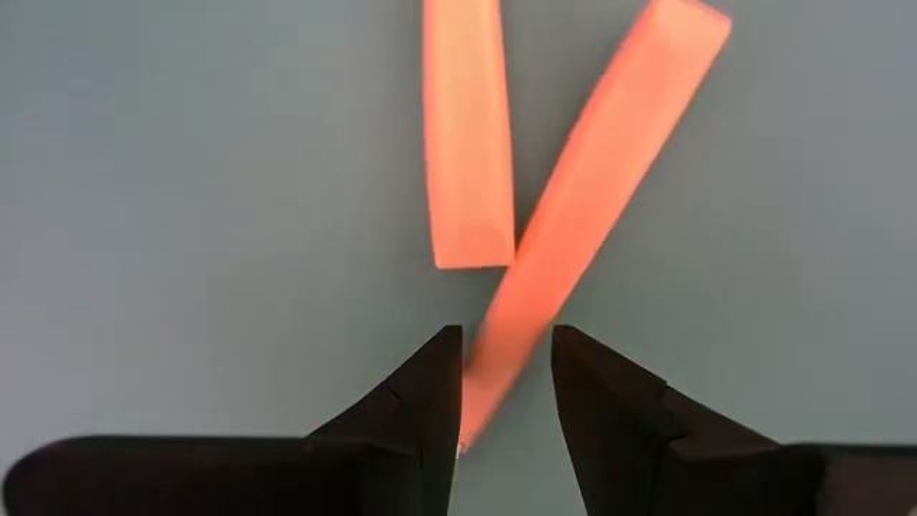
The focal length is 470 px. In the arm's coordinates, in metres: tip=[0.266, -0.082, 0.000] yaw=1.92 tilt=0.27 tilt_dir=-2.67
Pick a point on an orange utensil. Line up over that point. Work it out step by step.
Orange utensil: pixel (679, 33)
Spot straight below the gripper: (505, 340)
Gap right in the picture ~ 0.036 m
Gap up in the picture ~ 0.068 m
Picture right, in the arm's axes = (cos(yaw), sin(yaw)) = (cos(1.92), sin(1.92)) = (-0.342, 0.940)
Picture up, in the arm's axes = (-sin(yaw), cos(yaw)) = (-0.940, -0.342)
Move = gap right * picture right + gap up * picture up = 0.036 * (-0.342, 0.940) + 0.068 * (-0.940, -0.342) = (-0.076, 0.011) m
New position = tip + move = (0.266, -0.082) + (-0.076, 0.011) = (0.190, -0.071) m
Length of the move = sqrt((-0.076)**2 + 0.011**2) = 0.077 m
Already lined up (within 0.02 m)? 0.077 >= 0.02, so no
